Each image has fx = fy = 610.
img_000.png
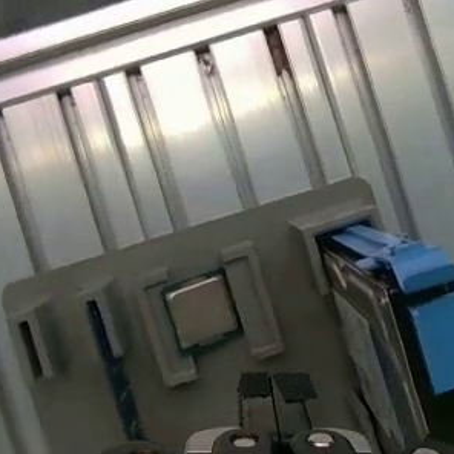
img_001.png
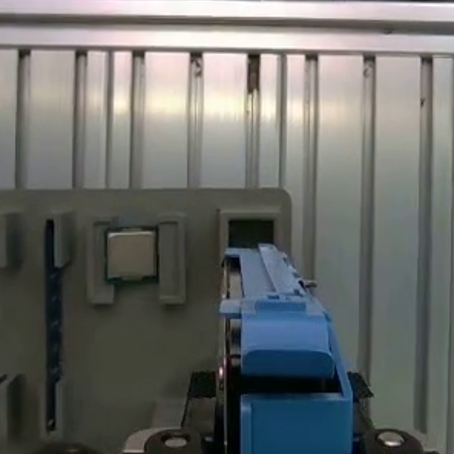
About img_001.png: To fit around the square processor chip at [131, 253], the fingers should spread 1.3 inches.
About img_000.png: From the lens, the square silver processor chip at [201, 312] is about 12.5 inches away.
